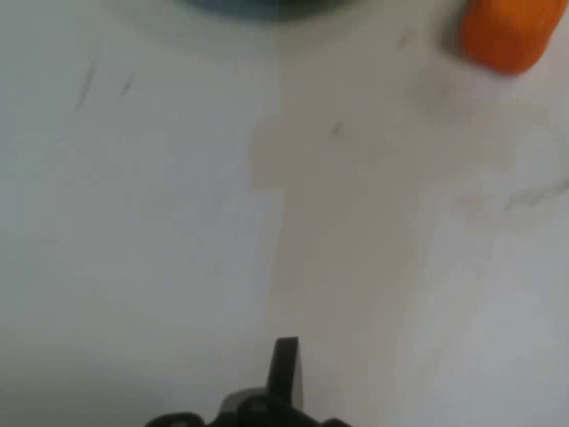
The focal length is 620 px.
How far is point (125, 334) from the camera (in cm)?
35.4
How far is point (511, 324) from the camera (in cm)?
37.3
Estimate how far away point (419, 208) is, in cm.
38.2
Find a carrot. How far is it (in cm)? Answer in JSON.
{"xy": [505, 35], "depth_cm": 36.2}
